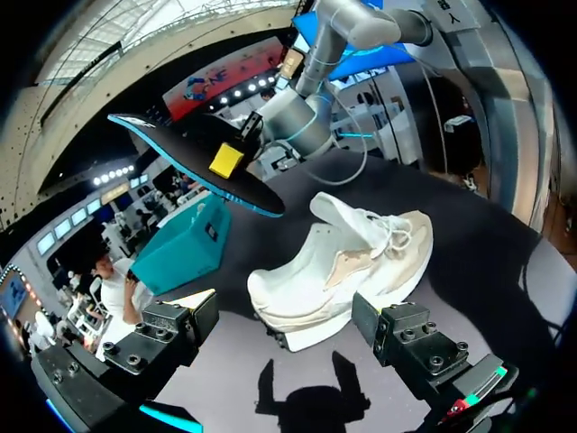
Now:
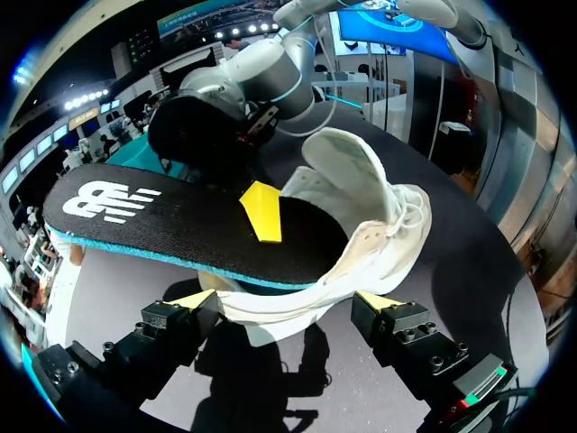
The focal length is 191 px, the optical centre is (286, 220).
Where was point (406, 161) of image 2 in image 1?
[408, 182]
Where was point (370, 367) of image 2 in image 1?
hidden
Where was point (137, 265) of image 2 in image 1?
hidden
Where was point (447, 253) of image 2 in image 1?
[451, 249]
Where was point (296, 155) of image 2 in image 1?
hidden
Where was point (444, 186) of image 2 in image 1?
[444, 191]
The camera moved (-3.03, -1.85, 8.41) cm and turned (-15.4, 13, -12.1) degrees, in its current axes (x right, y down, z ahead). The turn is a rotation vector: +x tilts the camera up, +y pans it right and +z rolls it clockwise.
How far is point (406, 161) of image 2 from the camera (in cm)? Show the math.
In image 1: (408, 182)
Lens distortion: too large to triangulate
Estimated depth ≈ 37.1 cm
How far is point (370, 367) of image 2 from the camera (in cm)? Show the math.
In image 1: hidden, so can't triangulate
Estimated depth ≈ 13.2 cm
